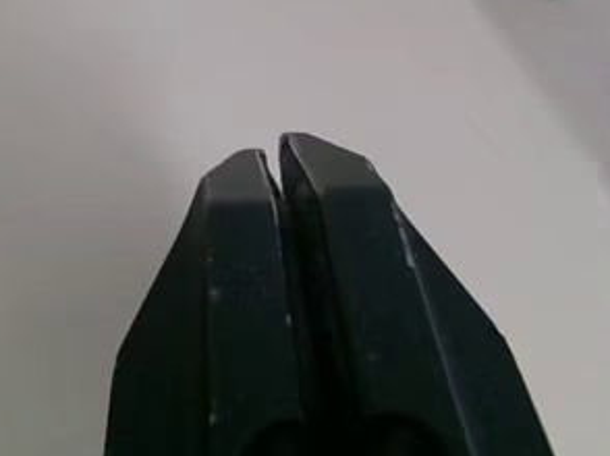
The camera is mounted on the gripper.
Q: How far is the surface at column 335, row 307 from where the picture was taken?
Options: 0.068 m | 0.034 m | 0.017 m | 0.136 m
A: 0.068 m
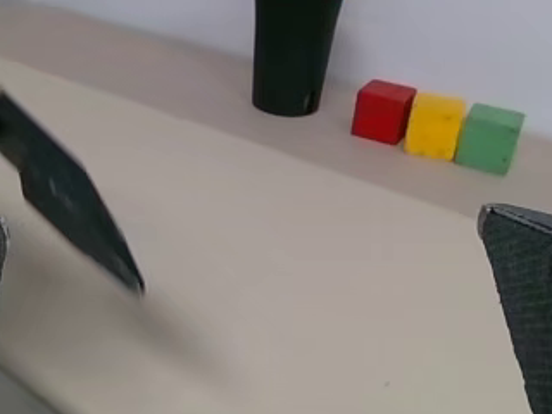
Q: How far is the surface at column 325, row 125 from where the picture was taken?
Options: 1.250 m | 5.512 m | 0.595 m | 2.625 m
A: 0.595 m
